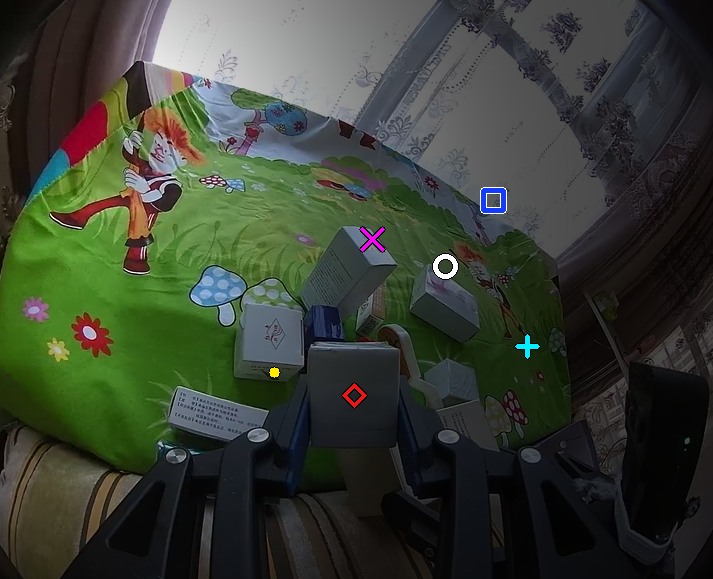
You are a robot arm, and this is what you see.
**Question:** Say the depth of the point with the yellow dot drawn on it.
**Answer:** 17.5 centimeters

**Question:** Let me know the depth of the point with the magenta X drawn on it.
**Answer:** 22.3 centimeters

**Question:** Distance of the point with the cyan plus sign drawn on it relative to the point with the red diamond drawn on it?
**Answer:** 48.6 centimeters

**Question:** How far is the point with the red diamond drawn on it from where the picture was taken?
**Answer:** 9.6 centimeters

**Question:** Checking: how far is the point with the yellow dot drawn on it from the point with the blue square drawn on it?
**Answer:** 87.3 centimeters

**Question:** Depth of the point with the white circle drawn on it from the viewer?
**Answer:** 46.9 centimeters

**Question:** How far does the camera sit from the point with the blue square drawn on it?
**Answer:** 80.5 centimeters

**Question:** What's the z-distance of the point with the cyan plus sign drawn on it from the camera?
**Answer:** 45.3 centimeters

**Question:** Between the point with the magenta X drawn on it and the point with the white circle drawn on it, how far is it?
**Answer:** 28.4 centimeters

